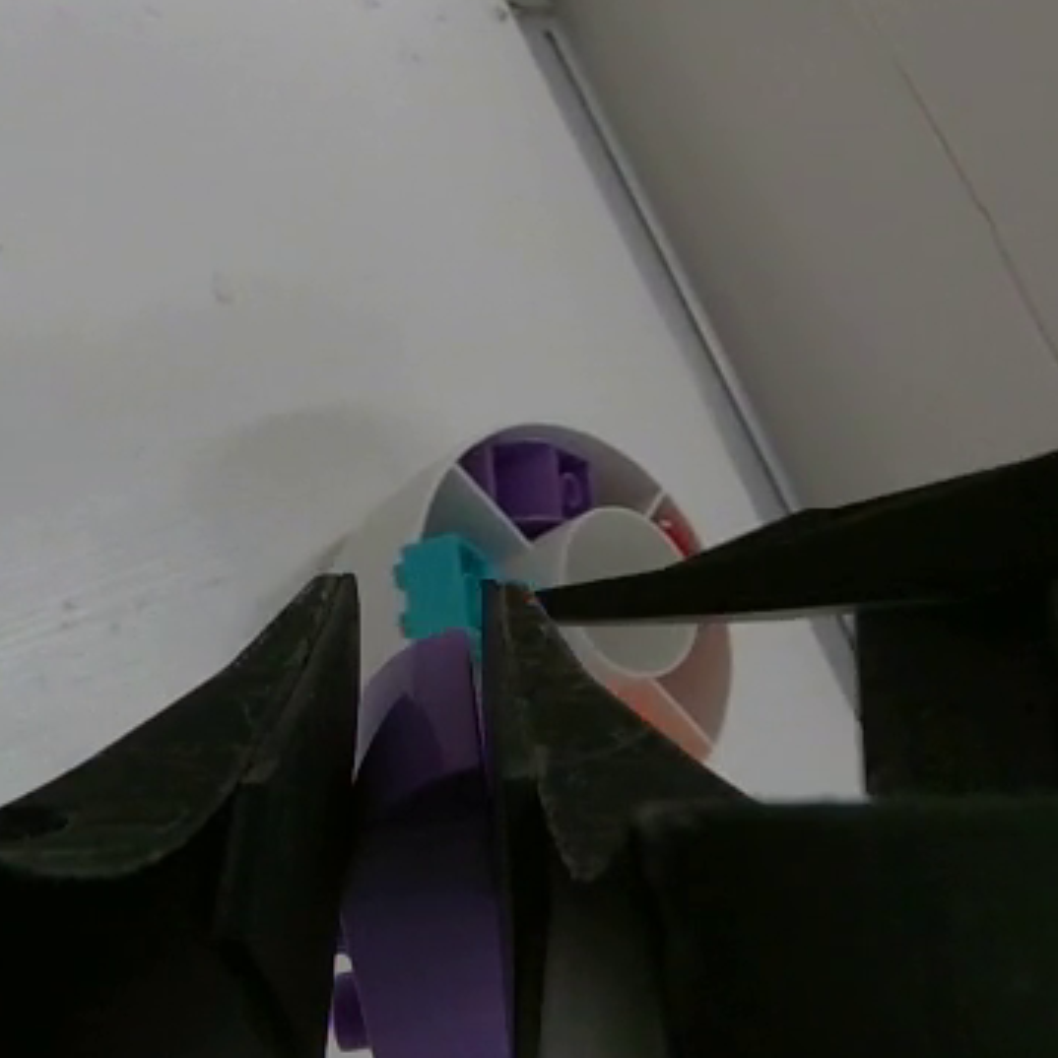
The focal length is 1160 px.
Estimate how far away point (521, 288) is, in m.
0.606
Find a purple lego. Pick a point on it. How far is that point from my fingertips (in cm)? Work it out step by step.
Where the fingertips would meet: pixel (414, 604), depth ≈ 14.9 cm
Purple lego: pixel (533, 477), depth ≈ 43.5 cm
Ahead = object depth − fingertip depth = 43.5 − 14.9 = 28.6 cm
Right of the fingertips ≈ 3.3 cm
Down from the fingertips ≈ -1.6 cm
Distance = √(ahead² + right² + down²) = √(28.6² + 3.3² + (-1.6)²) = 28.8 cm
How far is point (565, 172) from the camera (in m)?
0.662
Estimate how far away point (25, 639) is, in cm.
39.8
